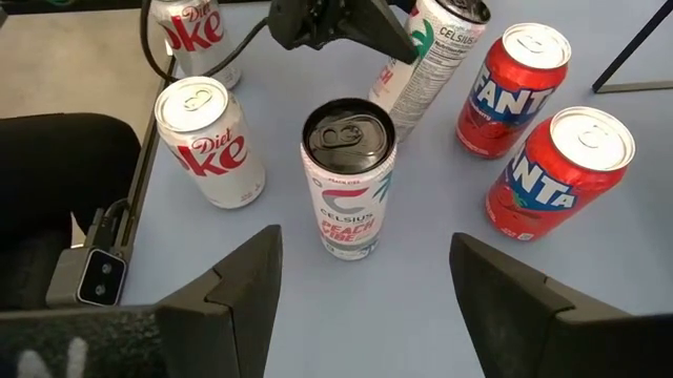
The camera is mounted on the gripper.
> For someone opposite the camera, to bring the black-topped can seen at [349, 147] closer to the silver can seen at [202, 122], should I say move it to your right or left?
right
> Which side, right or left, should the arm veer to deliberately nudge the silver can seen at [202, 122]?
left
